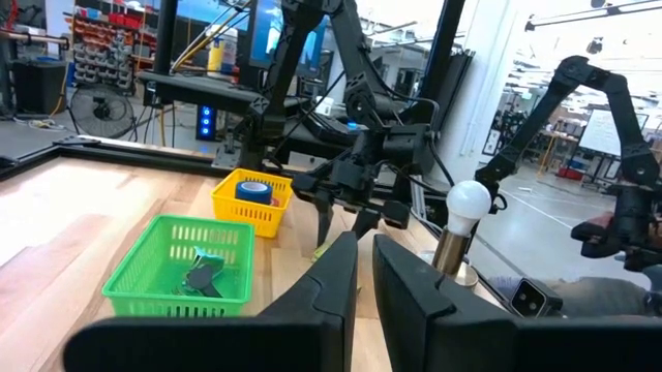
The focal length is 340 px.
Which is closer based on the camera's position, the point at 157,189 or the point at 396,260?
the point at 396,260

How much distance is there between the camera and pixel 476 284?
1.717 ft

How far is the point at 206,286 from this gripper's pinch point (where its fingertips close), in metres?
0.316

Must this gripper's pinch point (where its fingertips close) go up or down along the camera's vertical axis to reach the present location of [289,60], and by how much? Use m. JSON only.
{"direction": "up", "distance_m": 0.263}

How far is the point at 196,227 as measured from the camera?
422 mm

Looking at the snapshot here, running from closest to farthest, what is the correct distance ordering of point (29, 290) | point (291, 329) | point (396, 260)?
point (291, 329) → point (396, 260) → point (29, 290)

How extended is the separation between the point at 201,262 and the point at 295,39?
1.392ft

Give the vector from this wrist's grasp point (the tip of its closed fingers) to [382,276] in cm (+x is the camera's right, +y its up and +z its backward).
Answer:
(0.3, -0.4, 2.0)

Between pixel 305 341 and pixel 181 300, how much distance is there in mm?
289

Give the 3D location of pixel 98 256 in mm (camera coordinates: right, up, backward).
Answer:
(-288, -83, -406)

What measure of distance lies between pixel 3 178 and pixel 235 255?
46.2cm

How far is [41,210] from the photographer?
48.9 centimetres

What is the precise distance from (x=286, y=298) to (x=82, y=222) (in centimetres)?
54.1

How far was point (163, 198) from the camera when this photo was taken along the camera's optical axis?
606 mm

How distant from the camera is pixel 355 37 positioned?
525 mm

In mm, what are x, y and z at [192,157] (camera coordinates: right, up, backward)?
(-341, 76, -809)

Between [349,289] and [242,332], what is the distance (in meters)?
0.037

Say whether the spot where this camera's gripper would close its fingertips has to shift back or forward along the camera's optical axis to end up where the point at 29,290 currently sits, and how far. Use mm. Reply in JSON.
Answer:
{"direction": "forward", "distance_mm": 225}

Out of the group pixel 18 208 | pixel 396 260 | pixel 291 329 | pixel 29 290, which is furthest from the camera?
pixel 18 208

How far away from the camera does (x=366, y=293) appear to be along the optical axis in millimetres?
460

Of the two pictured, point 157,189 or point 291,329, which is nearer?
point 291,329

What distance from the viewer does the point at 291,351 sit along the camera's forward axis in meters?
0.036

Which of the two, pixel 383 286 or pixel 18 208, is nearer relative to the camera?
pixel 383 286

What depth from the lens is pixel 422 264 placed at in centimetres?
8.2

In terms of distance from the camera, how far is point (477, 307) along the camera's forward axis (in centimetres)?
6.1

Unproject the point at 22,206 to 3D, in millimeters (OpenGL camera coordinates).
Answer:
(-459, -25, -488)

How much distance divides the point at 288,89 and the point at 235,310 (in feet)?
1.578
